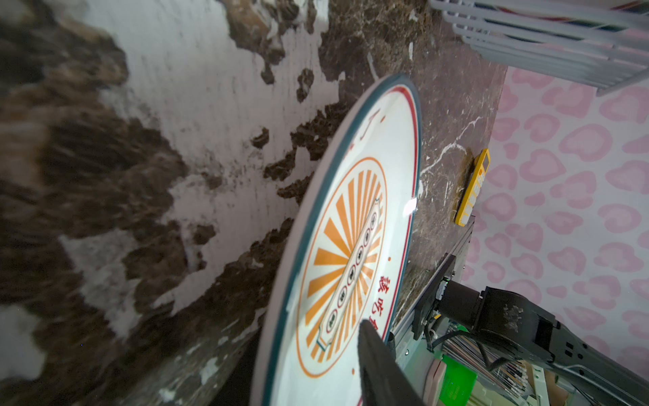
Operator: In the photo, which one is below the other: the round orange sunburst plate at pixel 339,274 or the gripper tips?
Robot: the gripper tips
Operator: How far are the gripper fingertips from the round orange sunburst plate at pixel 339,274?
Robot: 0.042 m
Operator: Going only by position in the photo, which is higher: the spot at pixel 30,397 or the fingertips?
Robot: the fingertips
